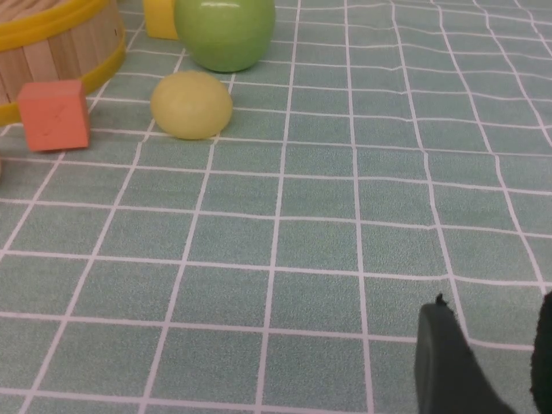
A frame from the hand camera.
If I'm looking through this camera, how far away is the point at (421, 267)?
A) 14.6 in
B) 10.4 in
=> B
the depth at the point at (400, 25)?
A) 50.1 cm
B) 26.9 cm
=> A
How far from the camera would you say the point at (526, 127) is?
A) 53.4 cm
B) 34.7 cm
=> B
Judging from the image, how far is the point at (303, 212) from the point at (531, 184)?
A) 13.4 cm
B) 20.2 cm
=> A
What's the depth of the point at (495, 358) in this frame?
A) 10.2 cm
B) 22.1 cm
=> B
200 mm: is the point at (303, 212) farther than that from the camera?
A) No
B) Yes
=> B
